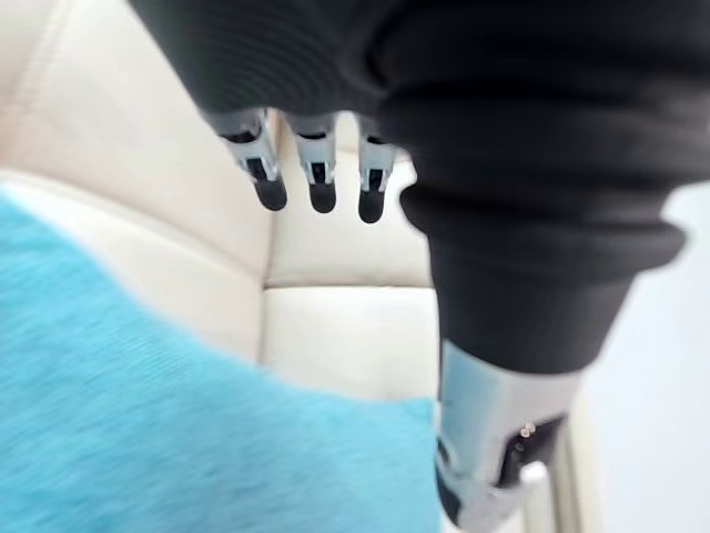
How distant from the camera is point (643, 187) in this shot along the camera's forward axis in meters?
0.04

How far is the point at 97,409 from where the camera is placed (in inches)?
5.20

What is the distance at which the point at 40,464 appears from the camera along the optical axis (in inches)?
4.47

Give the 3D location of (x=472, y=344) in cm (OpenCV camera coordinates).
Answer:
(2.0, 1.3, 6.3)

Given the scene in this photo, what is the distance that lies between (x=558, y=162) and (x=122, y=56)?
25.9 centimetres

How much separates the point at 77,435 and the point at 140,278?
9.8cm

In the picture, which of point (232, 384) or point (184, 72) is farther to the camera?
point (232, 384)

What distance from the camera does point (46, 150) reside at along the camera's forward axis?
165mm

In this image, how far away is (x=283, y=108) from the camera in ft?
0.25

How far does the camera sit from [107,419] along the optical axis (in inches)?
5.26

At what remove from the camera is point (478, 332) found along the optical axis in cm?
6.0

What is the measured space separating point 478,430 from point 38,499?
0.15 m

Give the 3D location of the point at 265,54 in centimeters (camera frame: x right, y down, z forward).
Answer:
(-1.8, -4.0, 6.1)

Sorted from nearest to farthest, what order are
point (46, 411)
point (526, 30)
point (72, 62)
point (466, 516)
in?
1. point (526, 30)
2. point (466, 516)
3. point (46, 411)
4. point (72, 62)

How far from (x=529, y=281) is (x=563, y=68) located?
2.8 cm

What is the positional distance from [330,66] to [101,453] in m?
0.16

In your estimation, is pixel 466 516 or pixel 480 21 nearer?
pixel 480 21

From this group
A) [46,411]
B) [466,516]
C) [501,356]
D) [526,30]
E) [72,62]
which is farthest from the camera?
[72,62]

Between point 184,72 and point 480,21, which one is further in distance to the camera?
point 184,72

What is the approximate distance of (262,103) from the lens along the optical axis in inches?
3.00

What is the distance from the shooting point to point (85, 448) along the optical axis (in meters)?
0.13

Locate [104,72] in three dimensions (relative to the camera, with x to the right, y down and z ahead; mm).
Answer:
(-148, -116, 190)

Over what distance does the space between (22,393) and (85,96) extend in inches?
6.22
